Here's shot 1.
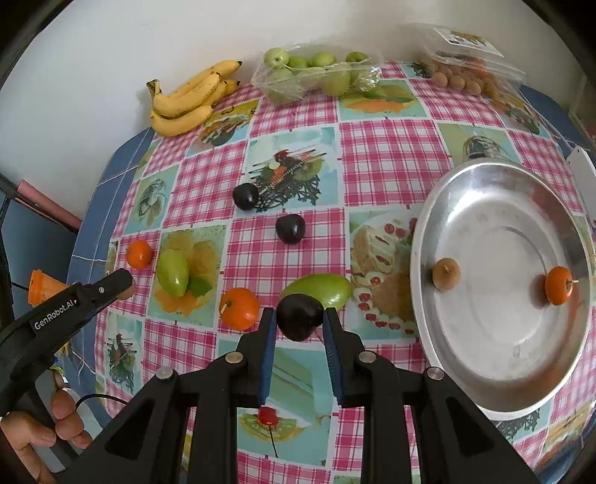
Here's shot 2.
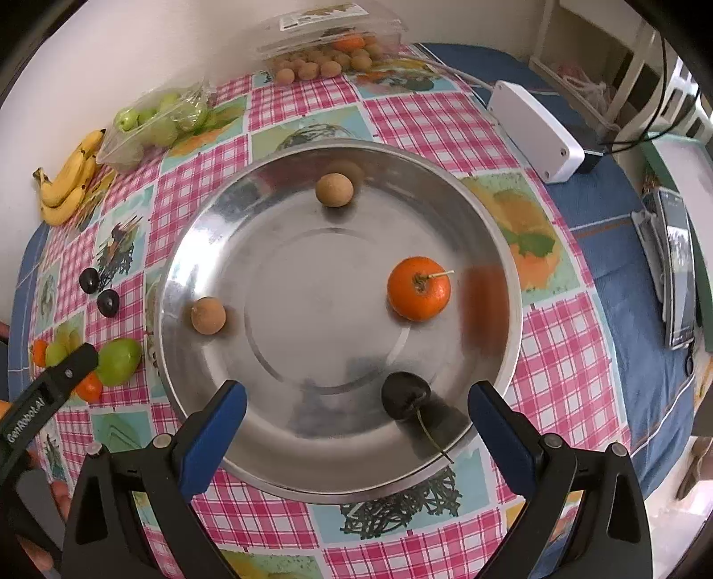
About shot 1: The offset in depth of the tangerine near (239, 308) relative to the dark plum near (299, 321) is six centimetres.
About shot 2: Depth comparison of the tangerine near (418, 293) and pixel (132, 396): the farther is pixel (132, 396).
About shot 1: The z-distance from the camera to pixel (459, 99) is twenty-one centimetres.
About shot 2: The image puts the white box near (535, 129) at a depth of seventeen centimetres.
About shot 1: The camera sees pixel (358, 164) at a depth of twenty-two centimetres.
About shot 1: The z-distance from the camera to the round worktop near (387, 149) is twenty-two centimetres.
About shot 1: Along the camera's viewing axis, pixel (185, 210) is twenty-eight centimetres out.
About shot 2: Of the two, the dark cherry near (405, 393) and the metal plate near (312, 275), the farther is the metal plate.
